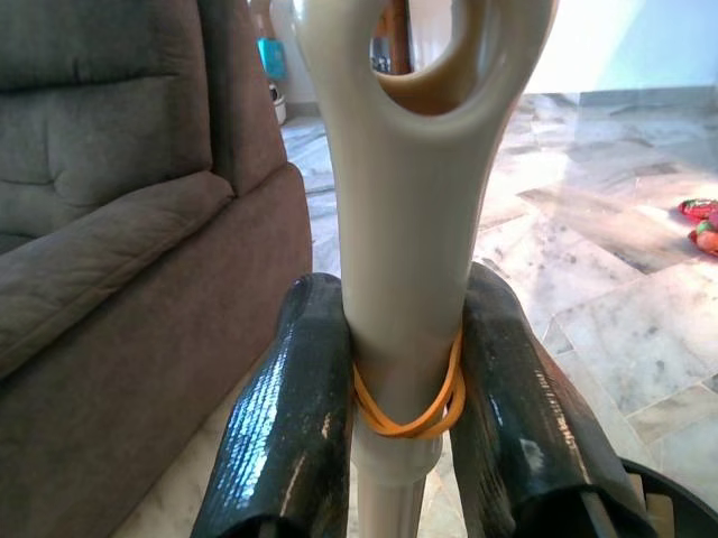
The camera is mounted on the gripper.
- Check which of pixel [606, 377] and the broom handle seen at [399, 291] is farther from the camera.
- Pixel [606, 377] sits farther back.
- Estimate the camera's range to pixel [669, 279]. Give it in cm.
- 123.6 cm, roughly.
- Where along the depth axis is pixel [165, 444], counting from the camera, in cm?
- Somewhere near 85.2 cm.
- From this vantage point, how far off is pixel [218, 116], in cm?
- Roughly 90.0 cm from the viewpoint.
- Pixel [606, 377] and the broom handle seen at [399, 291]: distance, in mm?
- ~1107 mm
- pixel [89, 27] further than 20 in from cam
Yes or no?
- yes
